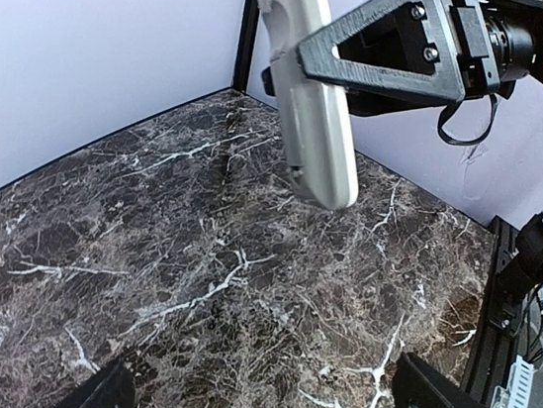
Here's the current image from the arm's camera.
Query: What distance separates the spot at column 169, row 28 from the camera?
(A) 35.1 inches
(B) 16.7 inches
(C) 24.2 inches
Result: C
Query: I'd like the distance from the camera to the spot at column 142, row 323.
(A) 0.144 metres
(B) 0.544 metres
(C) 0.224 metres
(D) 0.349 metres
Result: D
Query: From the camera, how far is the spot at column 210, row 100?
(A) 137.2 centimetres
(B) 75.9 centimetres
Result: B
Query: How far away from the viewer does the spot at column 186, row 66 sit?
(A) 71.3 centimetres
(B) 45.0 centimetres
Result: A
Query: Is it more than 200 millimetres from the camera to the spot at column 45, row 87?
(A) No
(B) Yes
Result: B
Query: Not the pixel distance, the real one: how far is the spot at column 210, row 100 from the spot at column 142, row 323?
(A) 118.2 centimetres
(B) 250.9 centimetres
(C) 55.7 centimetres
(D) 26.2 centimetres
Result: C
